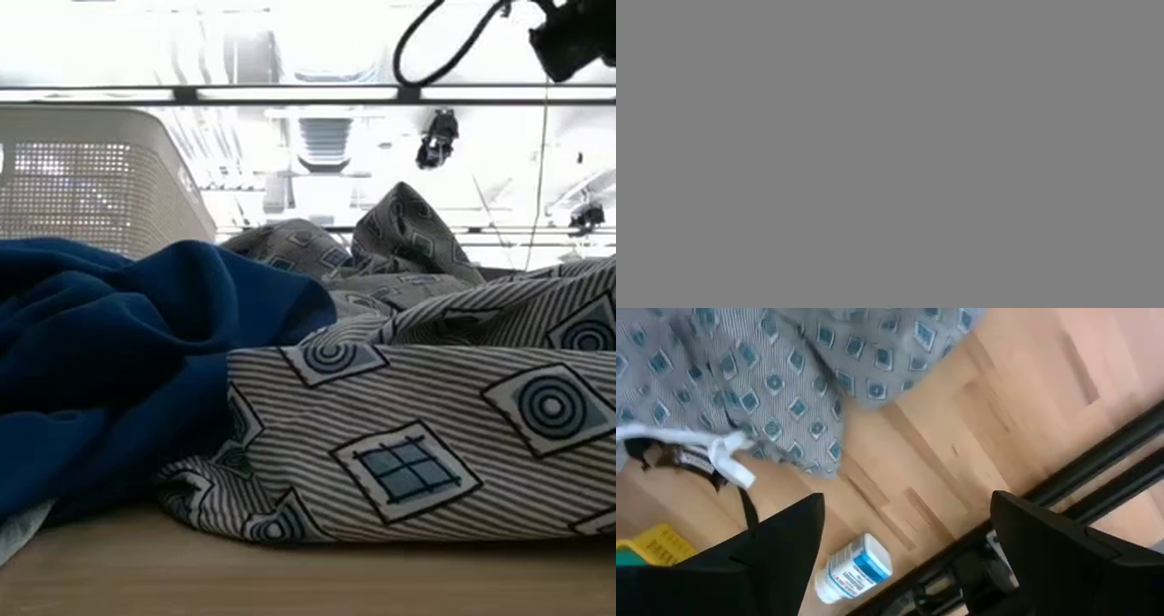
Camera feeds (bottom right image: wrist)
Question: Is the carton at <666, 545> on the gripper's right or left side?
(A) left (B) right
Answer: (A) left

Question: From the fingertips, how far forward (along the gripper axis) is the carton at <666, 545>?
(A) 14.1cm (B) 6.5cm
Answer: (A) 14.1cm

